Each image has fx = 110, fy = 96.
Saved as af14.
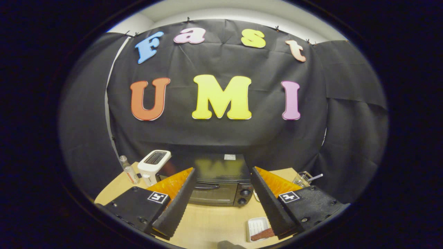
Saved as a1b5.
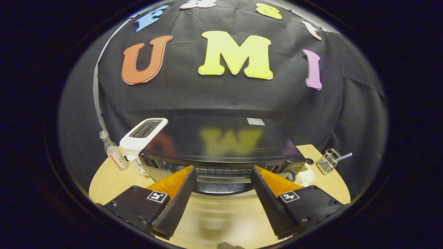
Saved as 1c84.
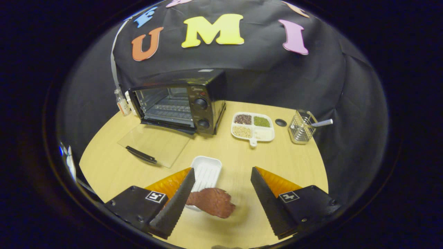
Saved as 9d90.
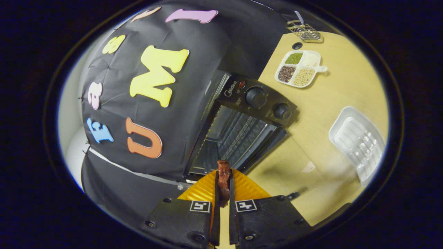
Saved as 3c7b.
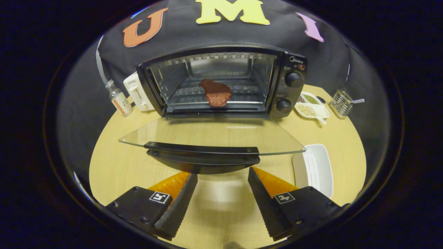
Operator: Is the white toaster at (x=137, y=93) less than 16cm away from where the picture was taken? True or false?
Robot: false
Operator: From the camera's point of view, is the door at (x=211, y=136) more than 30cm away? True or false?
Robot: false
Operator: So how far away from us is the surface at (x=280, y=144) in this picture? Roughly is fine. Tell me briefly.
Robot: That's 22cm.
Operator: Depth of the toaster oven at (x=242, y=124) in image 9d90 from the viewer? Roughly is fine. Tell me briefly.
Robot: Roughly 38cm.
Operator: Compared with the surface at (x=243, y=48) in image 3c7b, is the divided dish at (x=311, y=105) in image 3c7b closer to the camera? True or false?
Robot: false
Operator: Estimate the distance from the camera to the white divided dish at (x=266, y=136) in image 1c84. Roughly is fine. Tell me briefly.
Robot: Roughly 36cm from the viewpoint.
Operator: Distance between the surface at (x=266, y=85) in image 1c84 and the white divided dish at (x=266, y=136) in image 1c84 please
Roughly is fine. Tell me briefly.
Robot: About 37cm.
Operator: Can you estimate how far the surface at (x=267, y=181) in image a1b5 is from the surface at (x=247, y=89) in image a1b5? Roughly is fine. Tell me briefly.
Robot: approx 46cm
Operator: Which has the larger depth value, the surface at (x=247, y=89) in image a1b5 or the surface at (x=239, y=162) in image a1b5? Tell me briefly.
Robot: Probably the surface at (x=247, y=89) in image a1b5.
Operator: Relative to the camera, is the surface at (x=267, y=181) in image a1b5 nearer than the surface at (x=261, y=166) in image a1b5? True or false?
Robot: true
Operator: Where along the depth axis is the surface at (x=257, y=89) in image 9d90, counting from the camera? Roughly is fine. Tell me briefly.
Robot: Roughly 17cm from the viewpoint.
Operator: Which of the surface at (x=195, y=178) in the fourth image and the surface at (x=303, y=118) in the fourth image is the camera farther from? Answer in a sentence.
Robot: My answer is the surface at (x=195, y=178) in the fourth image.
